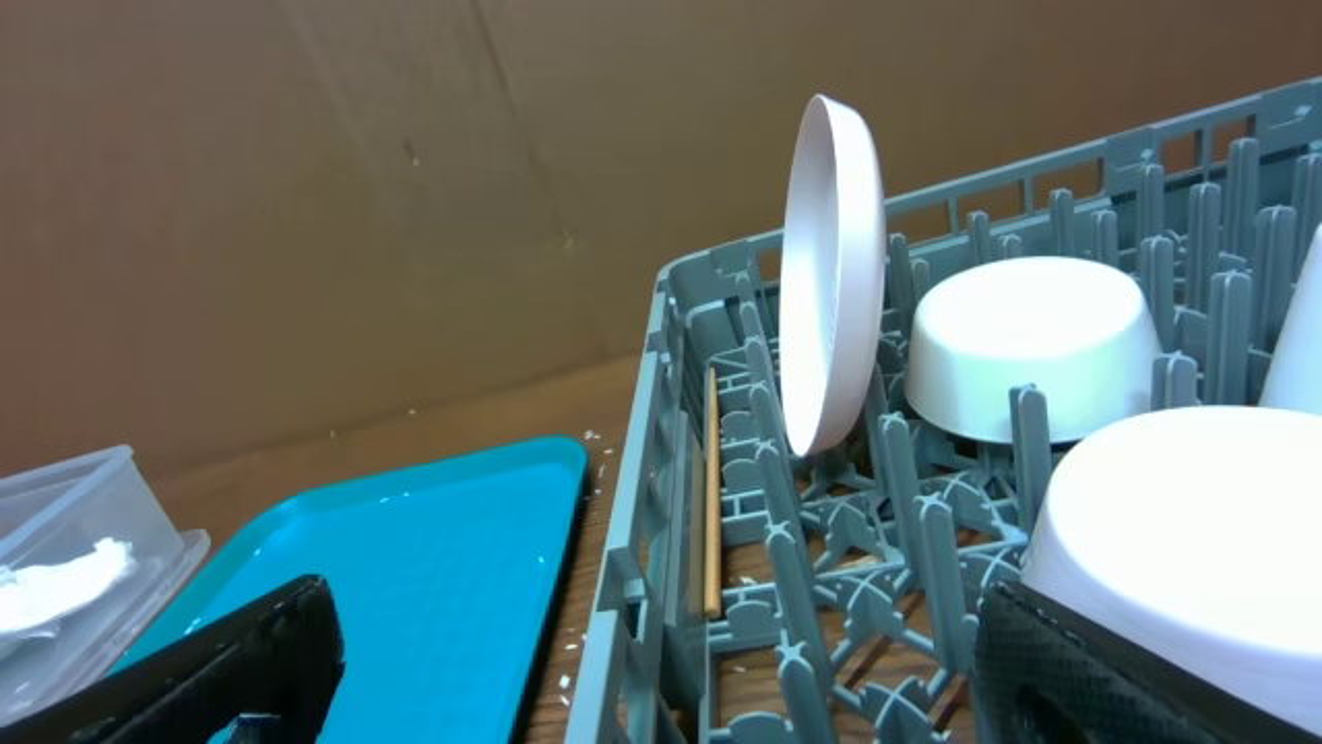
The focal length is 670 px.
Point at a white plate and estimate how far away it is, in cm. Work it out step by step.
Position in the image: (829, 391)
Endpoints: (833, 102), (833, 443)
Size in the image = 443 − 102 = 341 px
True size ≈ 15.3 cm
Depth = focal length × true size / size in the image = 670 × 15.3 / 341 = 30.1 cm
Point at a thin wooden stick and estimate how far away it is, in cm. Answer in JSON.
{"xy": [713, 410], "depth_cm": 46.7}
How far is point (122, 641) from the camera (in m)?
0.47
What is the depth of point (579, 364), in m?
0.66
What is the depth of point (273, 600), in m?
0.08
